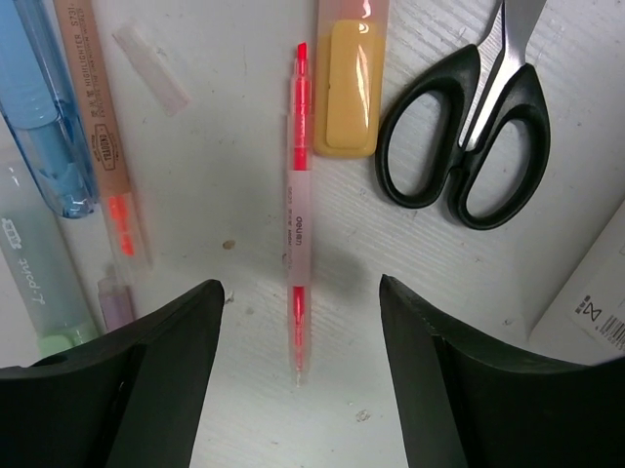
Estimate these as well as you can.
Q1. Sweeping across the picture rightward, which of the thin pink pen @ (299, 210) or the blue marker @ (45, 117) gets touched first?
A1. the blue marker

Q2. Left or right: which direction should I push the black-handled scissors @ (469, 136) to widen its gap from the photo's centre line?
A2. right

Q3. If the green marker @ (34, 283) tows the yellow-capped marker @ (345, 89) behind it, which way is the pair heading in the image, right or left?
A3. left

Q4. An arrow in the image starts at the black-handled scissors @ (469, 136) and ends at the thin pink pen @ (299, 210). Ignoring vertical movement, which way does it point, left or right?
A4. left

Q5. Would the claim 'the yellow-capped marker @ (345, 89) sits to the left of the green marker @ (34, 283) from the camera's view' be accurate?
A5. no

